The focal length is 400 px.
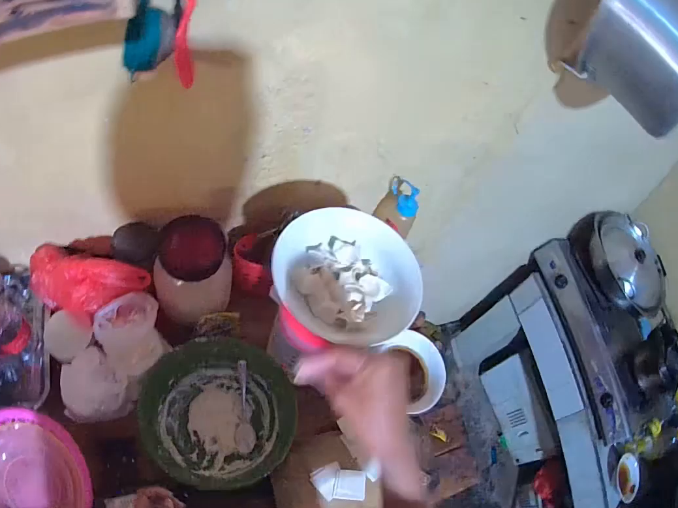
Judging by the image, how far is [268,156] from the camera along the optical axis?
24.68 inches

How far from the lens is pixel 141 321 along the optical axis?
548 millimetres

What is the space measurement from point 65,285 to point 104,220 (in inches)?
5.60

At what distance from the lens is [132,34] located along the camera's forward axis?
14.14 inches

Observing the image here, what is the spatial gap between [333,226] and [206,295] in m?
0.246

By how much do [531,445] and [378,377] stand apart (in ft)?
4.930

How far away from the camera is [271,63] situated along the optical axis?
48.1 cm

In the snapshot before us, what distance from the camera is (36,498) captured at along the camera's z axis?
41.3 cm

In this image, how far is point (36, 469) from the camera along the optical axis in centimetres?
43.1

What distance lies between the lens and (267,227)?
74.7cm

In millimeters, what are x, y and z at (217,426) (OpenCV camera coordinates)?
(-194, 283, 595)

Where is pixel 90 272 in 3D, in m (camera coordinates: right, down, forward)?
(-0.365, 0.019, 0.513)

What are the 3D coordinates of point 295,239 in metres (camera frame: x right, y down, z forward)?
(-0.054, -0.019, 0.505)

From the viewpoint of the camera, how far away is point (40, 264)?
0.525 m

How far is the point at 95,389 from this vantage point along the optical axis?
47.3 cm

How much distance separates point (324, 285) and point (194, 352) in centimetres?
27.8

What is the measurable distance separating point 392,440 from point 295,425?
1.084ft
